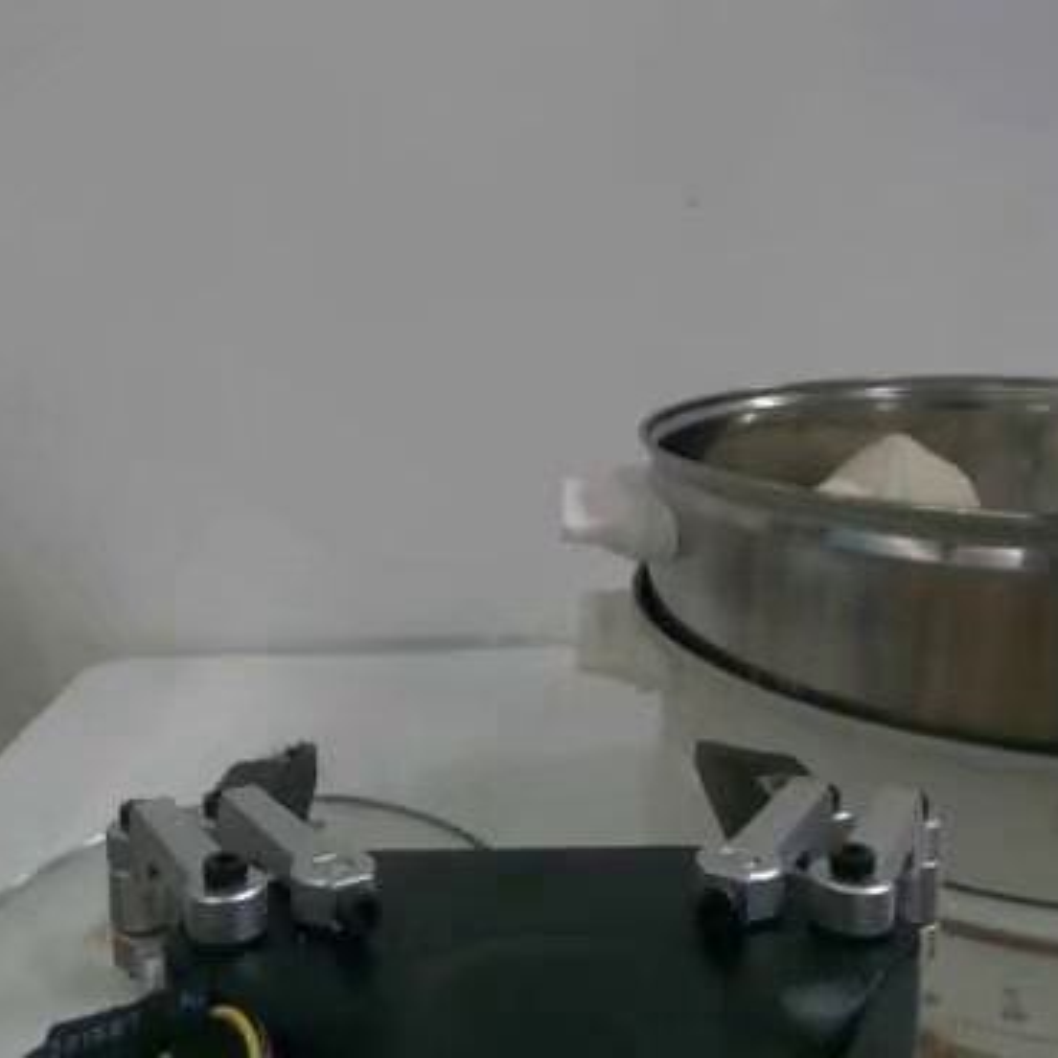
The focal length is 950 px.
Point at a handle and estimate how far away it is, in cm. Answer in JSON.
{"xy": [613, 513], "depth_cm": 38.4}
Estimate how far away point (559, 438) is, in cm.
70.3
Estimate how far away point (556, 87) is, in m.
0.630
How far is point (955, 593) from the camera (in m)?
0.281
